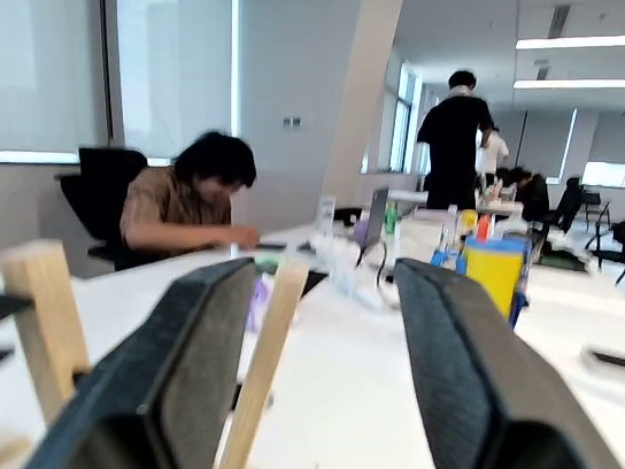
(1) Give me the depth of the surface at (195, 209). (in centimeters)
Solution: 122.4
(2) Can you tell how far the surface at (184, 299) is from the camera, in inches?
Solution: 2.7
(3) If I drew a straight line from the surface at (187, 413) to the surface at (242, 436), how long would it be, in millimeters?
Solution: 198
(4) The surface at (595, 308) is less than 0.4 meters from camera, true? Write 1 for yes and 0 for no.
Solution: 0
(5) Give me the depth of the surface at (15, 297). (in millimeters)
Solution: 208
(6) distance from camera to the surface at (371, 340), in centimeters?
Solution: 63.4
